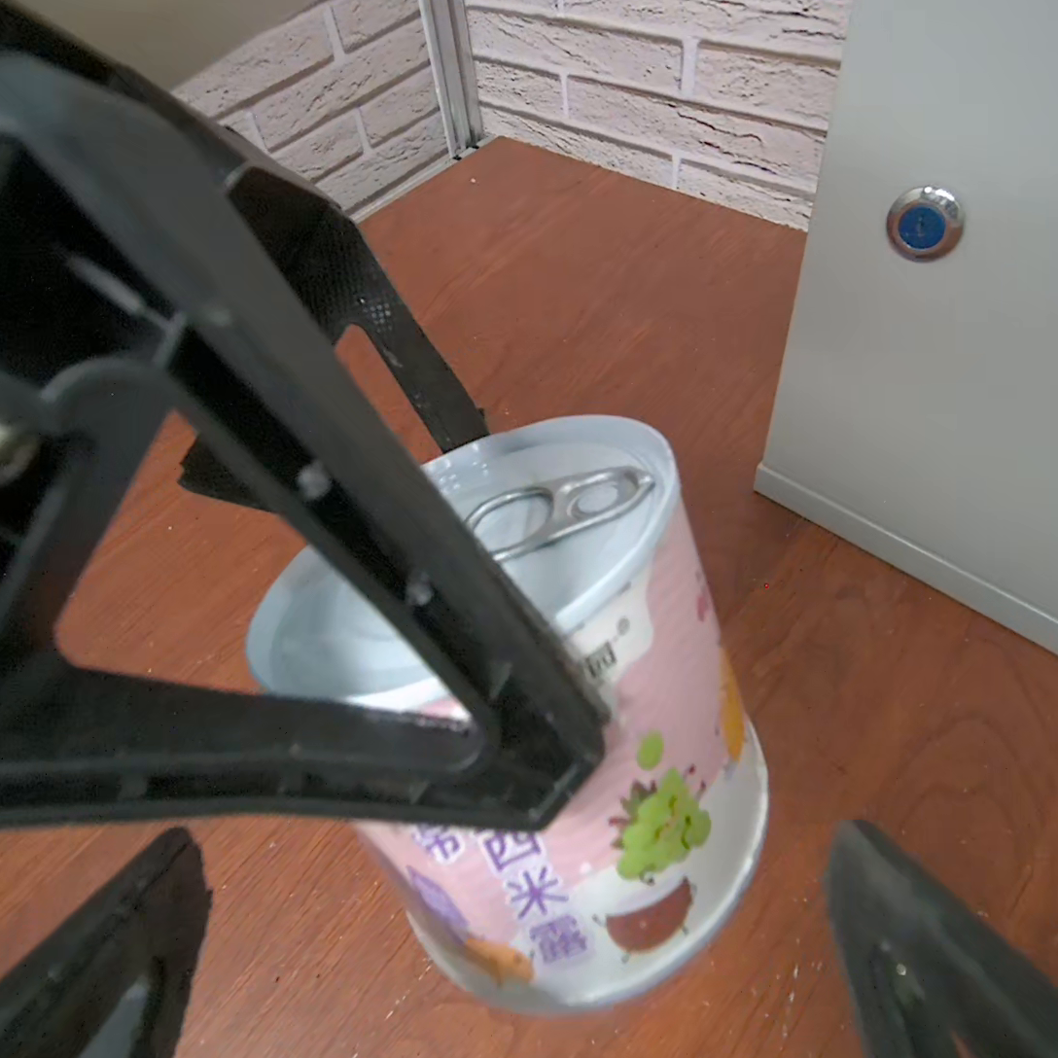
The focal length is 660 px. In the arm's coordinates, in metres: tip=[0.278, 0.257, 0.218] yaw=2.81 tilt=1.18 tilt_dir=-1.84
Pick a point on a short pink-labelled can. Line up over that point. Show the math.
Short pink-labelled can: at (665, 716)
Going straight down, the gripper lands at: (505, 860)
Offset right in the image: about 0.025 m
Offset up in the image: about 0.012 m
Image right, in the arm's axes = (cos(yaw), sin(yaw)) = (cos(2.81), sin(2.81)) = (-0.946, 0.326)
Image up, in the arm's axes = (-sin(yaw), cos(yaw)) = (-0.326, -0.946)
Move = offset right * image right + offset up * image up = 0.025 * (-0.946, 0.326) + 0.012 * (-0.326, -0.946) = (-0.028, -0.003) m
Target = tip + move = (0.278, 0.257) + (-0.028, -0.003) = (0.250, 0.254) m
Length of the move = sqrt((-0.028)^2 + (-0.003)^2) = 0.028 m
Lined up to begin with (within 0.02 m)? 0.028 >= 0.02, so no
